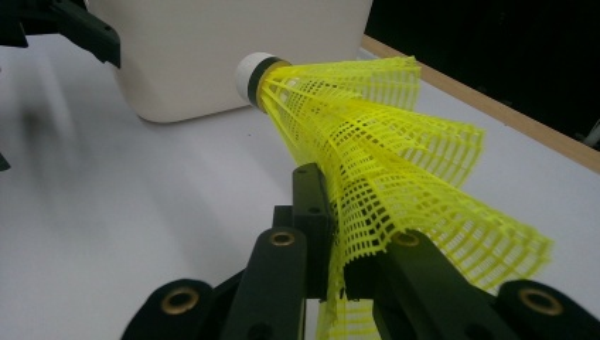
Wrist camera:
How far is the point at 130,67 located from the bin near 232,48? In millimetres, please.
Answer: 77
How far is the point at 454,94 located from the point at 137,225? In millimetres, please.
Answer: 410
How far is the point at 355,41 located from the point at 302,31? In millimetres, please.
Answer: 72
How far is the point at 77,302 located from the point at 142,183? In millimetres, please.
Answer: 86
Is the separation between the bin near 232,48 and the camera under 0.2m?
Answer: no
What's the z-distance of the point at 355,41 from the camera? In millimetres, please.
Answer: 317
